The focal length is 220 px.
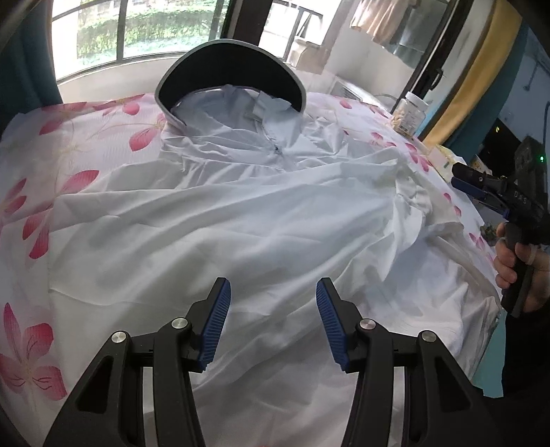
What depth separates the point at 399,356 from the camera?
2.37 inches

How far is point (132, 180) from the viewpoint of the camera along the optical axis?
157 millimetres

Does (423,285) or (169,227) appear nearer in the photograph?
(169,227)

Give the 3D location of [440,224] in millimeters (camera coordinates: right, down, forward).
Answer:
(234, 0, 241)

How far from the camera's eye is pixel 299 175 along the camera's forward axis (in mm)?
222

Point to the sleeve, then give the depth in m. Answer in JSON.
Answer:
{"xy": [420, 203], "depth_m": 0.259}

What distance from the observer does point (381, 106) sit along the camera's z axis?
1.564 m

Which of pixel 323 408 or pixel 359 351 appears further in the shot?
pixel 323 408

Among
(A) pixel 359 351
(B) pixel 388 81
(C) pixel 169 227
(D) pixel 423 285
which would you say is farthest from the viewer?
(B) pixel 388 81

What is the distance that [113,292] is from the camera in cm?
10.8

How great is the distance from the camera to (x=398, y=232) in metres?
0.201

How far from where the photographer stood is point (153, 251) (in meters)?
0.134

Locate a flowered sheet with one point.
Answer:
[66,161]

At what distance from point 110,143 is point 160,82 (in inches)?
3.69

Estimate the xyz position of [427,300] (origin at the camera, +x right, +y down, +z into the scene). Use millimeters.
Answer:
(164, 82, 179)

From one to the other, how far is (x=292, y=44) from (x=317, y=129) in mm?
1974

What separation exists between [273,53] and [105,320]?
224.9cm

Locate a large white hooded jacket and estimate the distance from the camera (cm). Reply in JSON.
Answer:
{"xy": [241, 214], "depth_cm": 17.5}

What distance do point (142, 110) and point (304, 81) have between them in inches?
80.73

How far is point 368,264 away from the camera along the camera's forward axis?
17.9 cm
